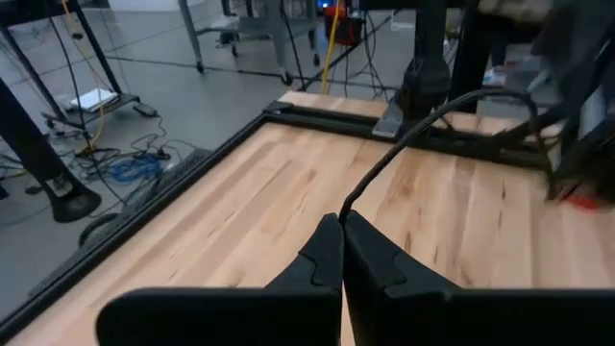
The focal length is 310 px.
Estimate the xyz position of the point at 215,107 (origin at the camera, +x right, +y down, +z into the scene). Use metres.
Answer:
(-0.806, -0.587, 2.659)

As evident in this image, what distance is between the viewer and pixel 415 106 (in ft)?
1.944

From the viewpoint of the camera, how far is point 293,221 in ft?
1.703

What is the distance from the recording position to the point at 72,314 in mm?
420

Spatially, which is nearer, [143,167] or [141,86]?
[143,167]

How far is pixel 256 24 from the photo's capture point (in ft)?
10.566

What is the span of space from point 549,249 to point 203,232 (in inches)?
20.53

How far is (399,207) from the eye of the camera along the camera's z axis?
0.524m

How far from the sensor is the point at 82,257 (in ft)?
1.556

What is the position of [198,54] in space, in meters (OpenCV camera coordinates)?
(-1.210, -1.318, 3.359)

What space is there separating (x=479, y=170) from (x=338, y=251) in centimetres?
58.8

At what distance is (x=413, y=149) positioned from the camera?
2.119 feet

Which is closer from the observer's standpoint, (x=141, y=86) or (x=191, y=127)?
(x=191, y=127)

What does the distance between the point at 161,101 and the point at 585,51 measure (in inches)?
122.88

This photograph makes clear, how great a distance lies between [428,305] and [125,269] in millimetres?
535

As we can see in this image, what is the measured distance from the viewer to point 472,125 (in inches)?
27.27

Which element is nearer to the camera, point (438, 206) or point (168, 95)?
point (438, 206)

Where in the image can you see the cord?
(404, 144)
